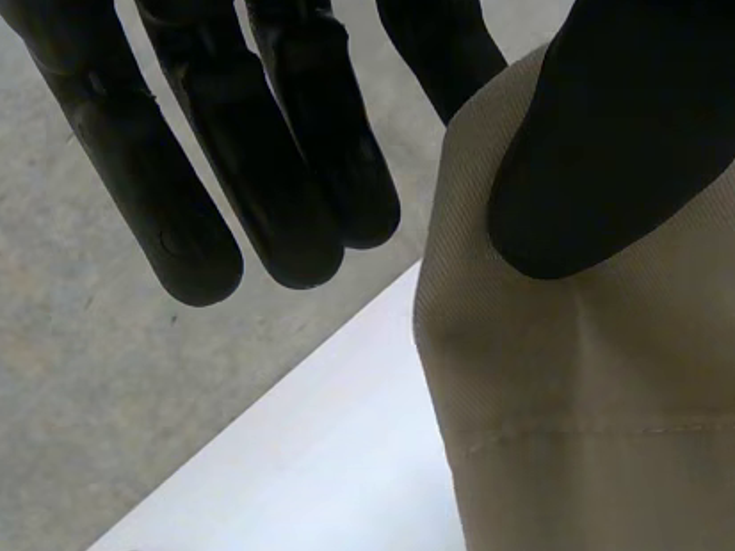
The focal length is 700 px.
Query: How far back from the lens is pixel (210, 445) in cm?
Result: 58.7 centimetres
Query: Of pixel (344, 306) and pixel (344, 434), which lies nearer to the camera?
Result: Pixel (344, 434)
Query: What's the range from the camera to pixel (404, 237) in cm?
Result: 64.4 centimetres
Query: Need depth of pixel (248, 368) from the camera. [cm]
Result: 60.5 centimetres
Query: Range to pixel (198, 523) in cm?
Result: 45.4 centimetres
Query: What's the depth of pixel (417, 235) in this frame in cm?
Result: 64.9 centimetres
